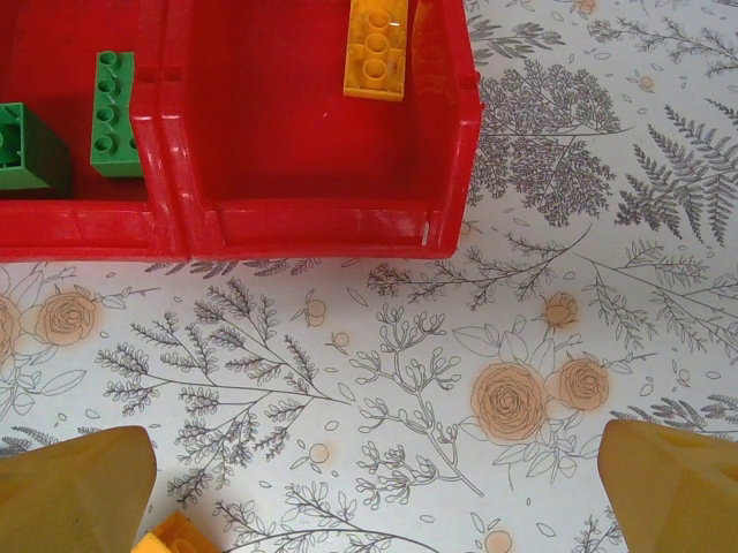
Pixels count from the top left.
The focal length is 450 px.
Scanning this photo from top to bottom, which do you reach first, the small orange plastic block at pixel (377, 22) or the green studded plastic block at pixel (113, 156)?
the small orange plastic block
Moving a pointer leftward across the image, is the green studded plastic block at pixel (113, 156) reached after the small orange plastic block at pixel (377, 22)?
yes
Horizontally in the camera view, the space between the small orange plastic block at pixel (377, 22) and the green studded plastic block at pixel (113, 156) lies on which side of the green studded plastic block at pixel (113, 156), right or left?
right
